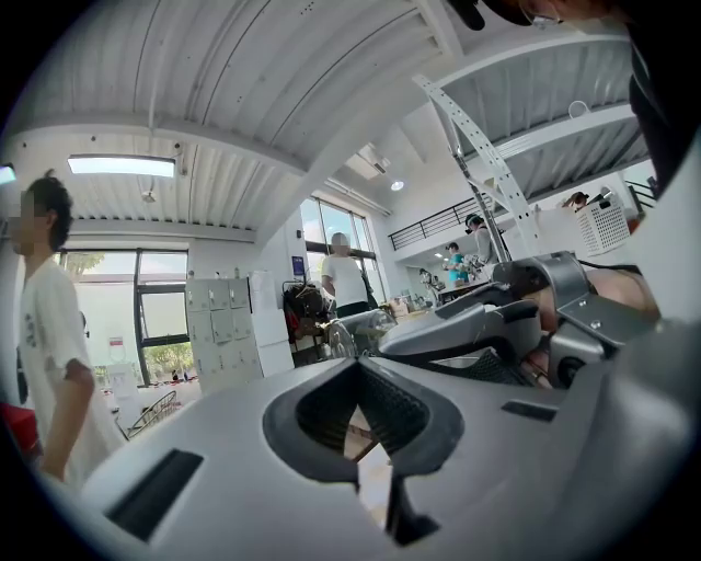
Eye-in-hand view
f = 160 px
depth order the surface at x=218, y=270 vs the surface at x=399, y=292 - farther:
the surface at x=399, y=292
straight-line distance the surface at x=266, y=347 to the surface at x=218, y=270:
1.59 m
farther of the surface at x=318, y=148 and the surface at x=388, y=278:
the surface at x=388, y=278
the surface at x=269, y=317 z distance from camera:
2.40 m
